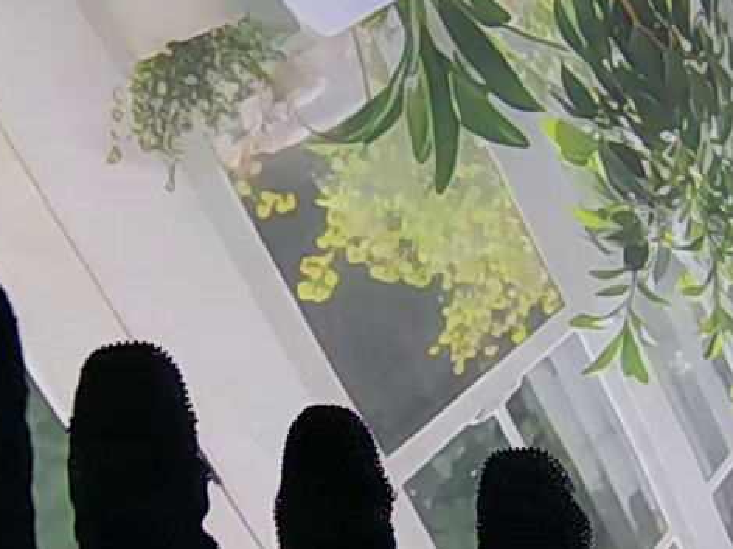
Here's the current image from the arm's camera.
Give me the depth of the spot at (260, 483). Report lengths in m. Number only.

0.43

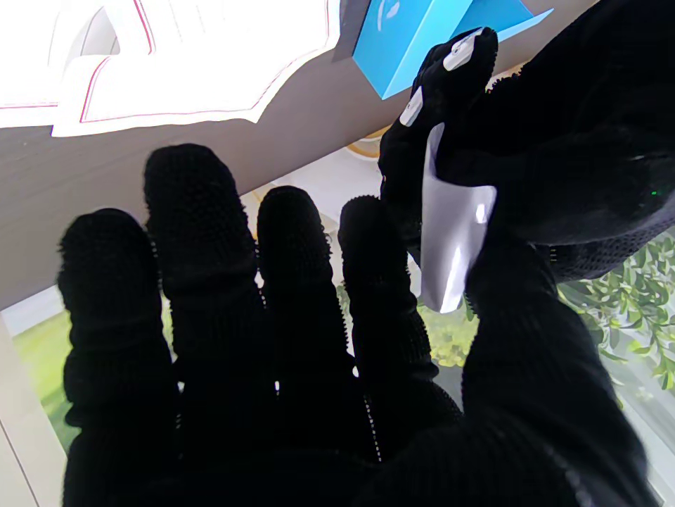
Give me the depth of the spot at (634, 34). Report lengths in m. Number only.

0.12

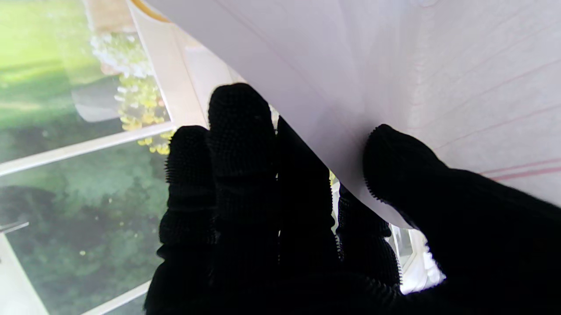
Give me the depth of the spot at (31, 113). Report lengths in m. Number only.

0.27

